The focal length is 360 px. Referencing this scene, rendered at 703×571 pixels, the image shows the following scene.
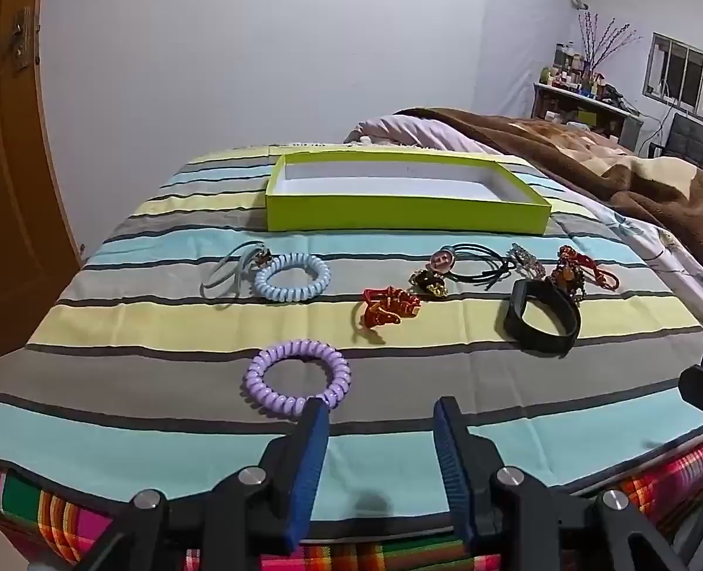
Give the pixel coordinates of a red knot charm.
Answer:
(389, 308)

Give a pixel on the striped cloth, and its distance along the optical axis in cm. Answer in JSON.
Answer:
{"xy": [149, 427], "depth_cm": 15.1}

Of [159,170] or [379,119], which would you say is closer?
[379,119]

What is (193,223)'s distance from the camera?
330 millimetres

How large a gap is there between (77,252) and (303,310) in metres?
1.008

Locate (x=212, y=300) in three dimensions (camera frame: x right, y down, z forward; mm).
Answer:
(-97, 9, 238)

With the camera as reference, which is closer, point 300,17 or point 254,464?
point 254,464

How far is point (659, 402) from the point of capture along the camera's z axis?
0.519 feet

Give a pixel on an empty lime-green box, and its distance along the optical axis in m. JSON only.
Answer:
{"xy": [408, 214], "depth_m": 0.314}

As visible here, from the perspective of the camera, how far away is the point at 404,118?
2.683 ft

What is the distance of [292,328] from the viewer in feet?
0.712

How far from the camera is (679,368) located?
0.181 metres

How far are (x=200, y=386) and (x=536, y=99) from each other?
8.984ft

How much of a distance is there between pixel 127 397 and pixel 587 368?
0.907ft

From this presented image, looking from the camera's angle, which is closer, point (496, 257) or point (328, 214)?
point (496, 257)

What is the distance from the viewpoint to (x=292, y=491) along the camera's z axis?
7.1cm

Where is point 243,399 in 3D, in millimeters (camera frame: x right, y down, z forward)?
(-55, 56, 170)

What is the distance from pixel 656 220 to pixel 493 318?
1.969ft

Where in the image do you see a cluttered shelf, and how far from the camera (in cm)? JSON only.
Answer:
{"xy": [584, 88], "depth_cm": 193.9}

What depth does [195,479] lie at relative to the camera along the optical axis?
0.430ft

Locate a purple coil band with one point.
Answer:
(297, 379)

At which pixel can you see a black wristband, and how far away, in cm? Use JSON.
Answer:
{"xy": [543, 316], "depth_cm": 23.1}

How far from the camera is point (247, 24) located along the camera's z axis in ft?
3.419
